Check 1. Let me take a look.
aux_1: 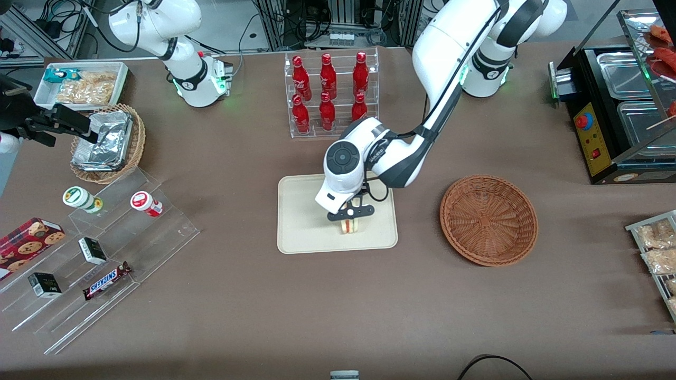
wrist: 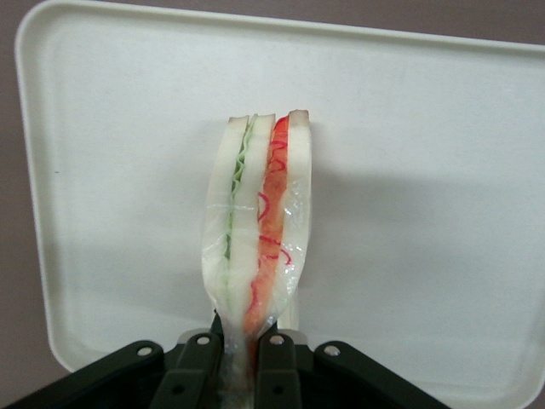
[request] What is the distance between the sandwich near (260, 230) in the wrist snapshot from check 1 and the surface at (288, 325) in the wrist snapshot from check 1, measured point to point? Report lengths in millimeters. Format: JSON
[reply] {"value_mm": 41}
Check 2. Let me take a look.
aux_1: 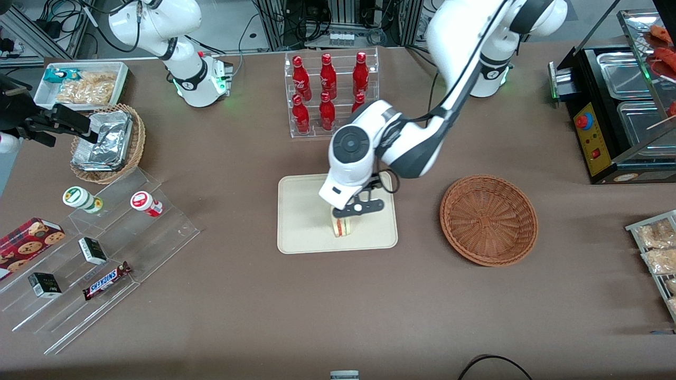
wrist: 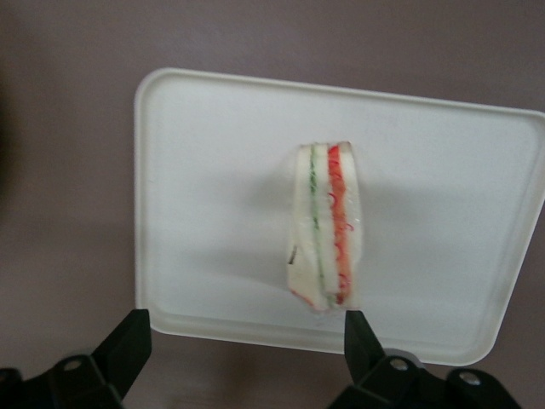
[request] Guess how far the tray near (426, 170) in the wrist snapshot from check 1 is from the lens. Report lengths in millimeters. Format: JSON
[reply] {"value_mm": 218}
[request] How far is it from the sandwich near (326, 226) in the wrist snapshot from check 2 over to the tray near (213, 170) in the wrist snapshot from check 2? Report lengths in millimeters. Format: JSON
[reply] {"value_mm": 127}
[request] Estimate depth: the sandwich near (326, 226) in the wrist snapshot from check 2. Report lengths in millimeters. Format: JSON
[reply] {"value_mm": 251}
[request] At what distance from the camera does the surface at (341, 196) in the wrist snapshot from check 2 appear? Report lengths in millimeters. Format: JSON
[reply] {"value_mm": 260}
